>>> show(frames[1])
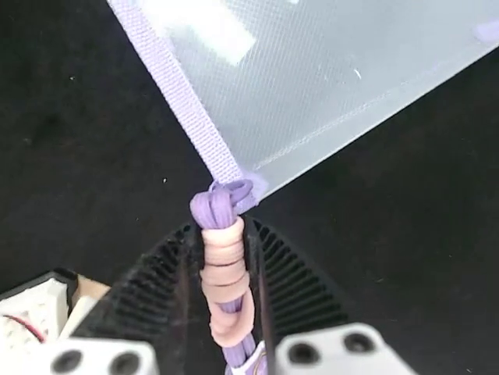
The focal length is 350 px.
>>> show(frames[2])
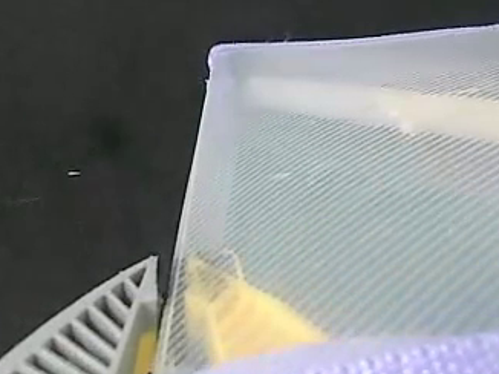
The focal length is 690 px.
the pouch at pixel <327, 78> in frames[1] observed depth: 18.2cm
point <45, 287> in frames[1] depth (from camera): 19.6cm
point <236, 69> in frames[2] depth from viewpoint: 28.1cm
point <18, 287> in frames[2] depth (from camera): 29.4cm
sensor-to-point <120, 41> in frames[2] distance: 30.7cm
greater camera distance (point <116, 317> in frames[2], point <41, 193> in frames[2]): point <41, 193> in frames[2]
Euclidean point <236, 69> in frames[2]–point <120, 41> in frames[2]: 6.1cm
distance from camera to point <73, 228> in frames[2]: 29.5cm
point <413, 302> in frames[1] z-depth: 23.1cm
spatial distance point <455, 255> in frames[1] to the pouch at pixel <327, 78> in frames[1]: 14.1cm
